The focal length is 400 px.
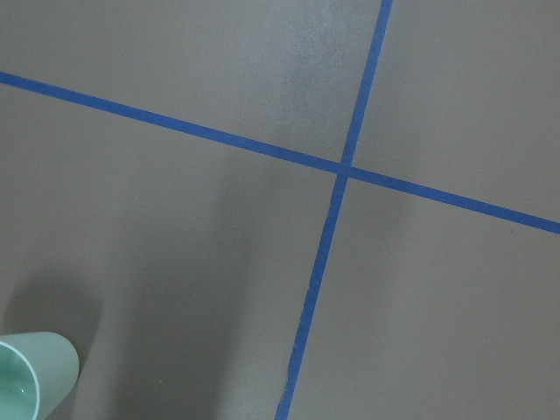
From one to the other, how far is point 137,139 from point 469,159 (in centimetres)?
30.0

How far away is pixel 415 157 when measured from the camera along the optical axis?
367mm

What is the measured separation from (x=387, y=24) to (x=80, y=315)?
379 mm

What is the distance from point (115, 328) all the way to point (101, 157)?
14.7 centimetres

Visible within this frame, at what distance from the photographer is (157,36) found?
370mm

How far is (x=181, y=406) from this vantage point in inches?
13.08

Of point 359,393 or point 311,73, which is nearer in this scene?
point 359,393

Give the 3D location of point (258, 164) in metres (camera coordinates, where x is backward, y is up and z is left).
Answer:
(-0.360, 0.039, 0.019)

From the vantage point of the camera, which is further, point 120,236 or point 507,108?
point 507,108

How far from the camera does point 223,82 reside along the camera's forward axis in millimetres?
368

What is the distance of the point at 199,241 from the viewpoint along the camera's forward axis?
0.349 m

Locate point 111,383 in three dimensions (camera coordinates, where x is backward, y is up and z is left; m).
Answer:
(-0.331, -0.144, 0.139)

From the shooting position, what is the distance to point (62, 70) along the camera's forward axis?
362mm

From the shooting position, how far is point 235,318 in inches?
13.50

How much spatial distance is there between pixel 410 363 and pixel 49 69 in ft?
1.347

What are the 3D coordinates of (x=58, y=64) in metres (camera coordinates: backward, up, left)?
(-0.363, 0.130, 0.200)

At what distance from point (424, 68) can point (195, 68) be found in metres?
0.213

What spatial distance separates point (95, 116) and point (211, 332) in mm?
215

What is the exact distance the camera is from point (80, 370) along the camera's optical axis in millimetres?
331

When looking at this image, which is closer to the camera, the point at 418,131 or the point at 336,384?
the point at 336,384

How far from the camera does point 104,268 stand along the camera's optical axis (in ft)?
1.125
